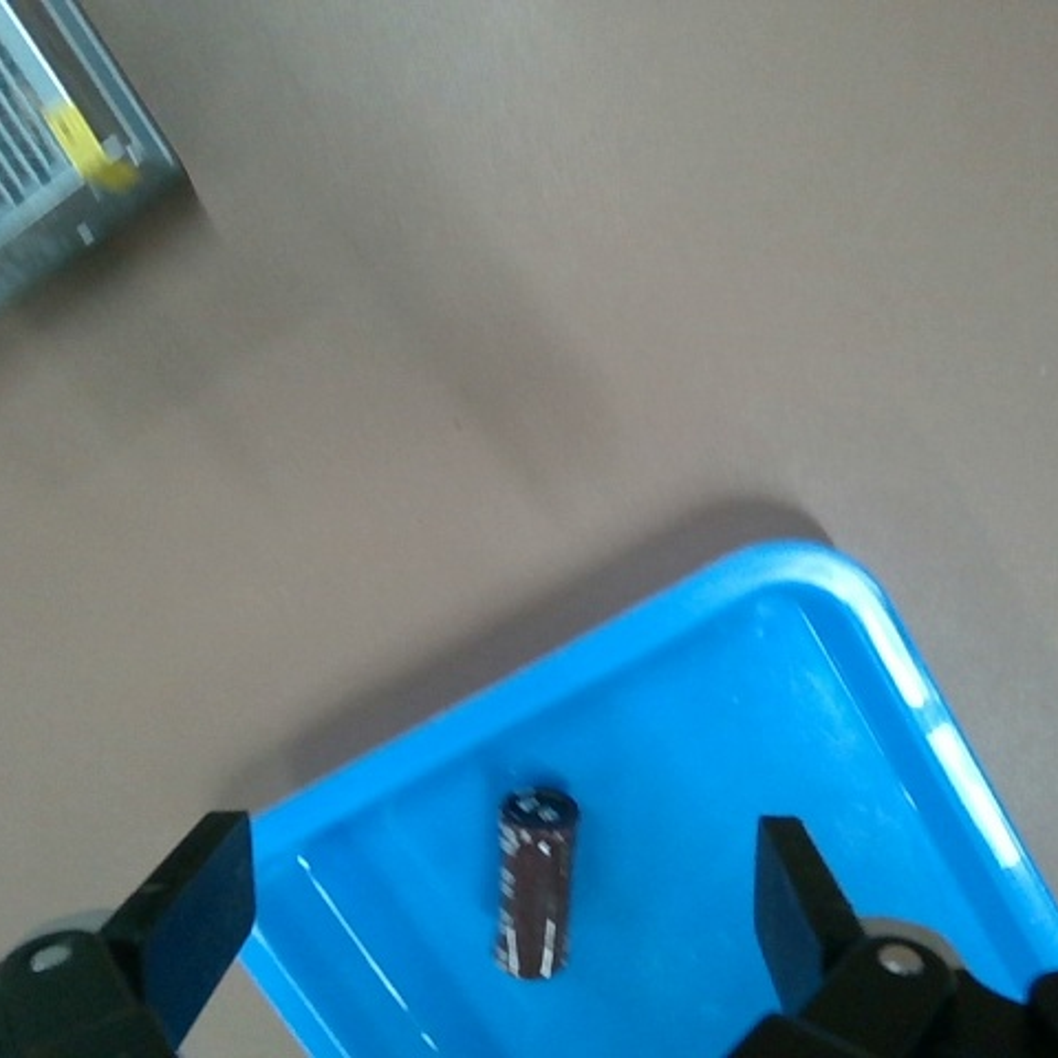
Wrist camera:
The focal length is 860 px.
The actual length of the dark maroon capacitor at x=538, y=816 is close to 6.6 cm.
Width-wise, the dark maroon capacitor at x=538, y=816 comes in at 2.4 cm.
Seen from the camera, the dark maroon capacitor at x=538, y=816 lies at a depth of 30.0 cm.
